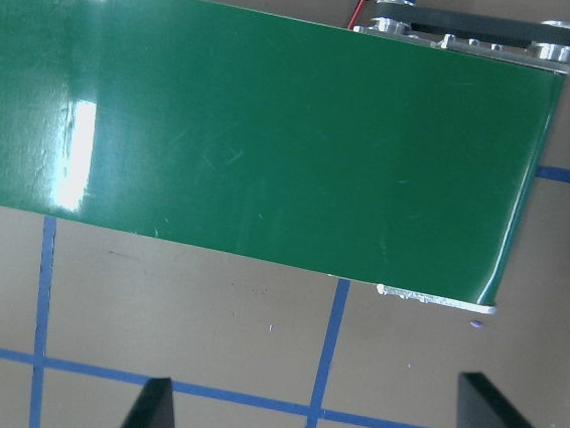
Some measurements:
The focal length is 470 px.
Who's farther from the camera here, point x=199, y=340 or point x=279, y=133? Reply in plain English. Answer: Of point x=199, y=340 and point x=279, y=133, the one with the larger depth is point x=199, y=340.
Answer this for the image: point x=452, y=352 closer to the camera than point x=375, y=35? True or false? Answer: False
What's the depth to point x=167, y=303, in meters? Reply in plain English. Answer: The z-distance from the camera to point x=167, y=303 is 0.391 m.
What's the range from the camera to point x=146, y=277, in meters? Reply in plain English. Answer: Point x=146, y=277 appears at a camera distance of 0.387 m.
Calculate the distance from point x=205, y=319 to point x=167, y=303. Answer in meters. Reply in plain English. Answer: The distance separating point x=205, y=319 and point x=167, y=303 is roughly 0.035 m.
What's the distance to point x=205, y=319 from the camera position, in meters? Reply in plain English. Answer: Seen from the camera, point x=205, y=319 lies at a depth of 0.394 m.
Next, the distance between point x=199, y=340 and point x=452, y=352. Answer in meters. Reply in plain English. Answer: Point x=199, y=340 and point x=452, y=352 sit about 0.214 m from each other.
